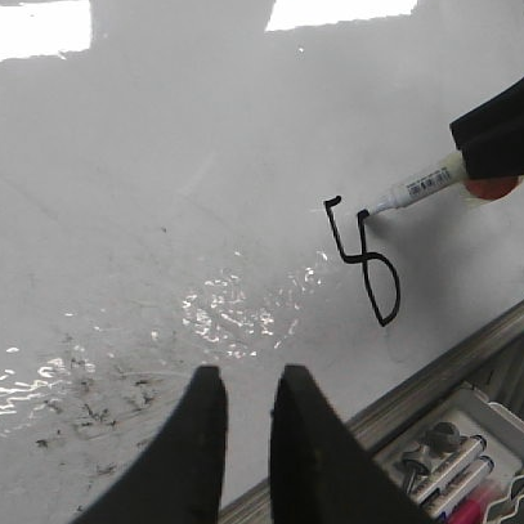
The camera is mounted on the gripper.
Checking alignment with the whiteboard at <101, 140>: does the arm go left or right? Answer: left
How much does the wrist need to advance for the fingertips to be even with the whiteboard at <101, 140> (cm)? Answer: 17.9
